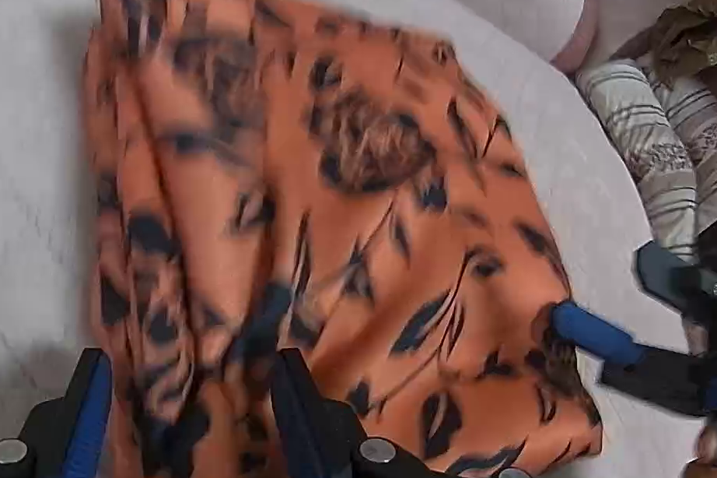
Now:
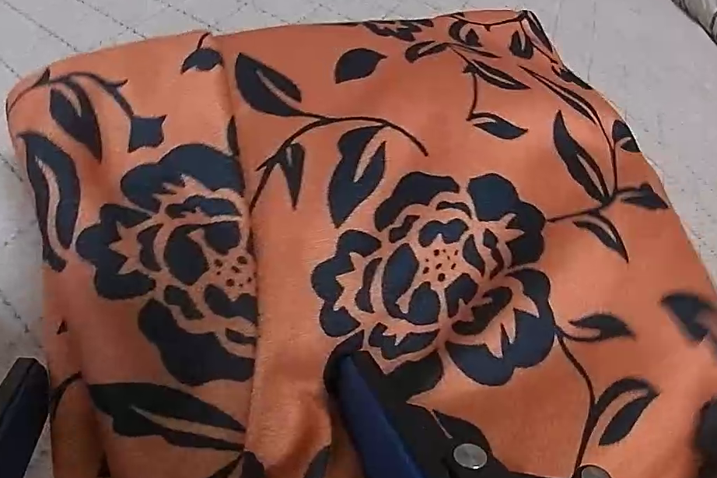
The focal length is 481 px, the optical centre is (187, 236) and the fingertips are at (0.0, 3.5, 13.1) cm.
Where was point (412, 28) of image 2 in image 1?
[366, 24]
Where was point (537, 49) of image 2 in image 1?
[449, 62]
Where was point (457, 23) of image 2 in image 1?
[397, 32]
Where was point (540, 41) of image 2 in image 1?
[452, 59]
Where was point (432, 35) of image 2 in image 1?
[379, 33]
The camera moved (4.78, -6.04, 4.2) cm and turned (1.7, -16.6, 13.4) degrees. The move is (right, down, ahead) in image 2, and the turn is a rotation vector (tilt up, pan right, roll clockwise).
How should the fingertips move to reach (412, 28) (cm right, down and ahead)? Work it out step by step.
In image 1: (366, 24)
Lens distortion: too large to triangulate
Depth ≈ 14.5 cm
Right of the camera ≈ 8.0 cm
Down from the camera ≈ -7.4 cm
From the fingertips = (right, down, depth) − fingertips = (8.0, -7.4, 14.5) − (0.0, 3.5, 13.1) = (8.0, -10.9, 1.4) cm
Would the fingertips close on that exact spot? no
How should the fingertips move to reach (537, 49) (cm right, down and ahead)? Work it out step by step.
In image 1: (449, 62)
Lens distortion: too large to triangulate
Depth ≈ 14.7 cm
Right of the camera ≈ 14.4 cm
Down from the camera ≈ -7.7 cm
From the fingertips = (right, down, depth) − fingertips = (14.4, -7.7, 14.7) − (0.0, 3.5, 13.1) = (14.4, -11.2, 1.6) cm
Would the fingertips close on that exact spot? no
